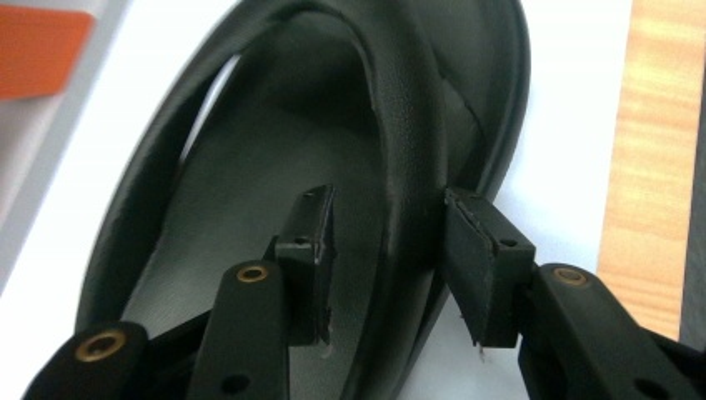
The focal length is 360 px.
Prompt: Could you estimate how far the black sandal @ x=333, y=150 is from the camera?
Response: 128 millimetres

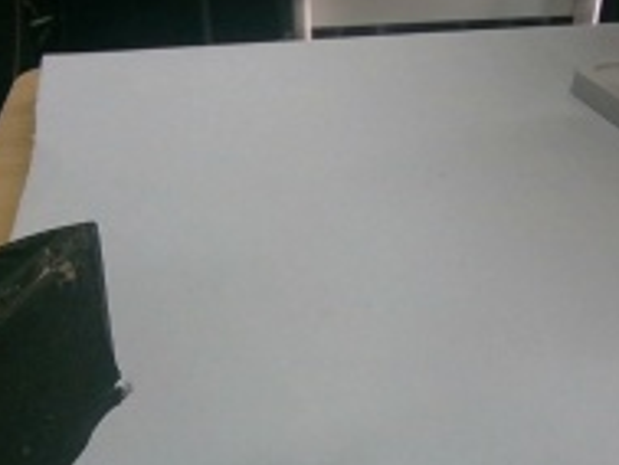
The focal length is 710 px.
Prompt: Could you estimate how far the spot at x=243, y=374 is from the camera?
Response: 185 millimetres

